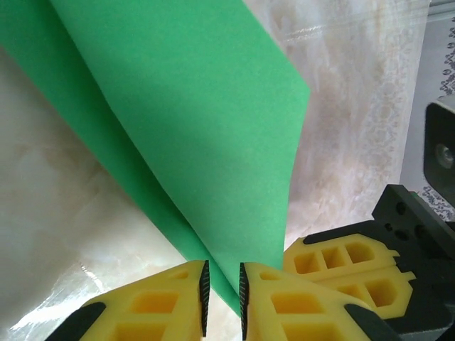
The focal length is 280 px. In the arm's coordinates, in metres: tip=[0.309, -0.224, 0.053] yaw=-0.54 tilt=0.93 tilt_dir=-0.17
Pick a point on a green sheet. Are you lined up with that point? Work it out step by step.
Green sheet: pixel (182, 96)
Spot straight below the gripper: (170, 251)
Offset right in the image ≈ -0.009 m (measured in the arm's xy plane; from this camera angle, the point appears right of the landing spot)
Offset up in the image ≈ 0.058 m
Image right, in the arm's axes = (cos(yaw), sin(yaw)) = (cos(-0.54), sin(-0.54)) = (0.858, -0.514)
Image up, in the arm's axes = (-sin(yaw), cos(yaw)) = (0.514, 0.858)
Move = offset right × image right + offset up × image up = -0.009 × (0.858, -0.514) + 0.058 × (0.514, 0.858) = (0.022, 0.054) m
Goal = tip + move = (0.309, -0.224) + (0.022, 0.054) = (0.331, -0.170) m
Distance to move = √(0.022² + 0.054²) = 0.058 m
Lined up (within 0.02 m)? 0.058 ≥ 0.02, so no
